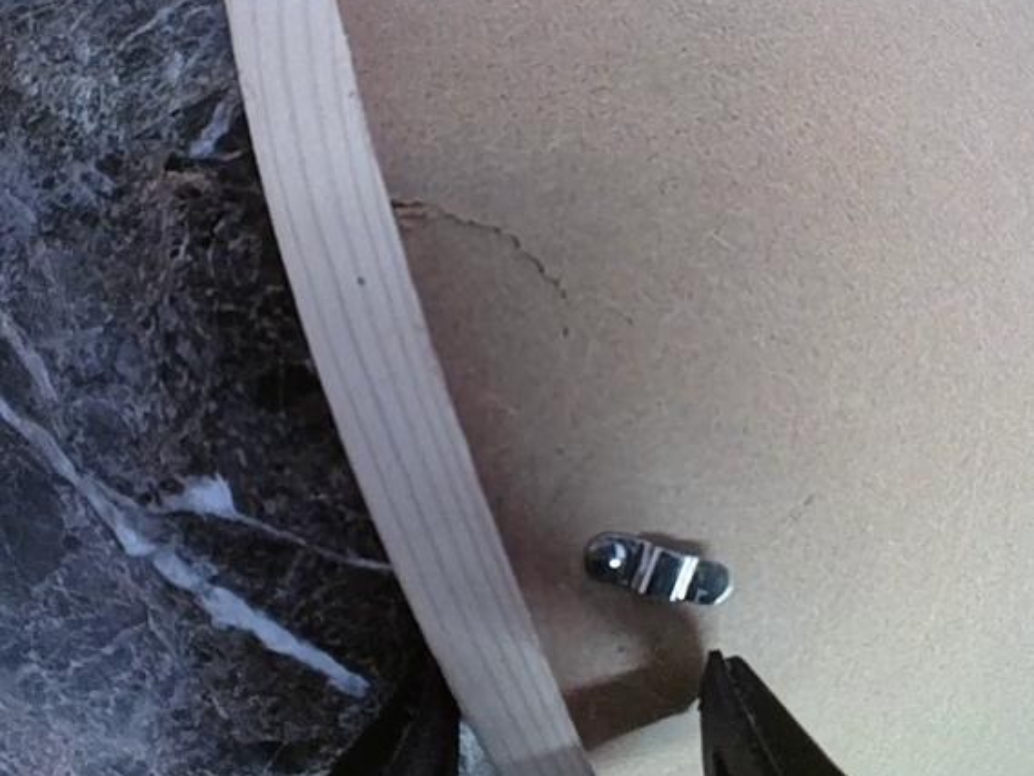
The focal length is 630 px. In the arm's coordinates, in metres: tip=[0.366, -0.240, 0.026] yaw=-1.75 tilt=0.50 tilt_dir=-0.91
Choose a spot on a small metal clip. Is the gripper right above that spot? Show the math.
Small metal clip: at (628, 561)
Where the gripper would land: (576, 683)
Error right in the image ≈ 0.008 m
Error up in the image ≈ 0.023 m
Image right, in the arm's axes = (cos(yaw), sin(yaw)) = (cos(-1.75), sin(-1.75)) = (-0.178, -0.984)
Image up, in the arm's axes = (-sin(yaw), cos(yaw)) = (0.984, -0.178)
Move = error right * image right + error up * image up = 0.008 * (-0.178, -0.984) + 0.023 * (0.984, -0.178) = (0.021, -0.012) m
Goal = tip + move = (0.366, -0.240) + (0.021, -0.012) = (0.387, -0.252) m
Length of the move = sqrt(0.021^2 + (-0.012)^2) = 0.024 m
Lined up (within 0.02 m)? 0.024 >= 0.02, so no
